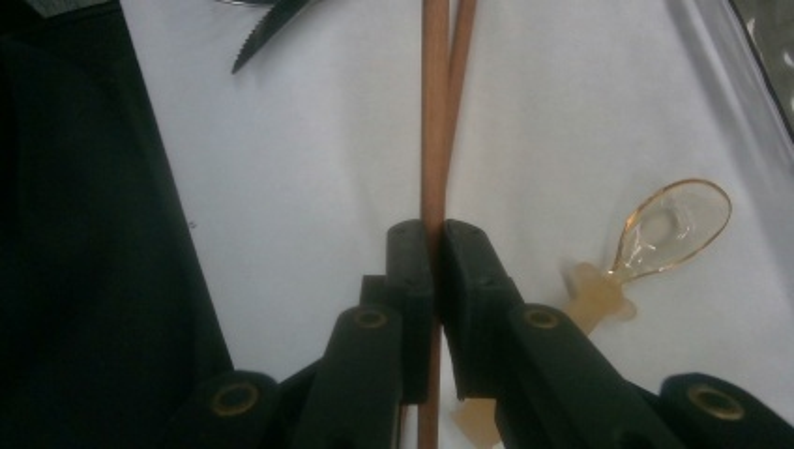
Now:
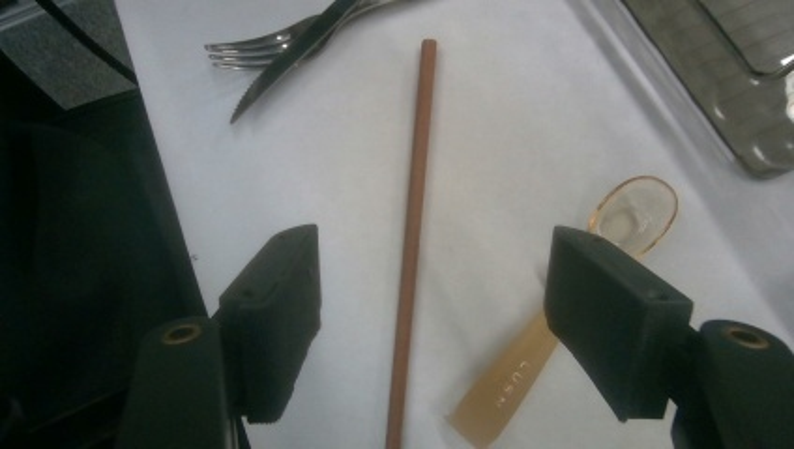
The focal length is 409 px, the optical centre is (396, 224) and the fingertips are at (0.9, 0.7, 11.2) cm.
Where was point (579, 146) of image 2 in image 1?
[628, 133]
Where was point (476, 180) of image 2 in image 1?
[507, 161]
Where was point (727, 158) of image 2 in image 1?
[790, 157]
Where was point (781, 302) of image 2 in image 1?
out of view
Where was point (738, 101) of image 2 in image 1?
out of view
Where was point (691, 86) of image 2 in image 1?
[770, 70]
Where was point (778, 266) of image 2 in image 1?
out of view
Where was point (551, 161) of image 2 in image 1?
[594, 147]
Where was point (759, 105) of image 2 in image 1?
out of view
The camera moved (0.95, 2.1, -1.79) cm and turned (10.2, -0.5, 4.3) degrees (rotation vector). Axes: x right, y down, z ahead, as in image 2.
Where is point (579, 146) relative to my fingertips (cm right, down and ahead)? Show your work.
Match in image 1: (628, 133)
Lens distortion: small
Corrected for the turn = (628, 133) rotated by (-10.2, 0.5, -4.3) degrees = (622, 190)
Disparity in y = 190 − 146 = 44 px
Pixels from centre = 190 − 224 = -34 px
Depth = (focal length × move down − pixels from centre × move ahead) ÷ disparity = (409 × 2.1 − (-34) × (-1.79)) ÷ 44 = (858.9 − 60.86) ÷ 44 = 798.04 ÷ 44 = 18.1 cm
Right of the camera = (x − centre x) × depth ÷ focal length = (579 − 396) × 18.1 ÷ 409 = 8.1 cm
Down from the camera = (y − centre y) × depth ÷ focal length = (146 − 224) × 18.1 ÷ 409 = -3.5 cm
Offset = (right, down, depth) − fingertips = (8.1, -3.5, 18.1) − (0.9, 0.7, 11.2) = (7.2, -4.2, 6.9) cm
Between the fingers? no
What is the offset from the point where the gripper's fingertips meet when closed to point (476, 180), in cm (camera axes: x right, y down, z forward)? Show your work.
Match in image 1: (507, 161)
Lens distortion: small
Corrected for the turn = (507, 161) rotated by (-10.2, 0.5, -4.3) degrees = (507, 226)
Disparity in y = 226 − 180 = 46 px
Pixels from centre = 226 − 224 = 2 px
Depth = (focal length × move down − pixels from centre × move ahead) ÷ disparity = (409 × 2.1 − 2 × (-1.79)) ÷ 46 = (858.9 − (-3.58)) ÷ 46 = 862.48 ÷ 46 = 18.7 cm
Right of the camera = (x − centre x) × depth ÷ focal length = (476 − 396) × 18.7 ÷ 409 = 3.7 cm
Down from the camera = (y − centre y) × depth ÷ focal length = (180 − 224) × 18.7 ÷ 409 = -2.0 cm
Offset = (right, down, depth) − fingertips = (3.7, -2.0, 18.7) − (0.9, 0.7, 11.2) = (2.8, -2.7, 7.5) cm
Between the fingers? no
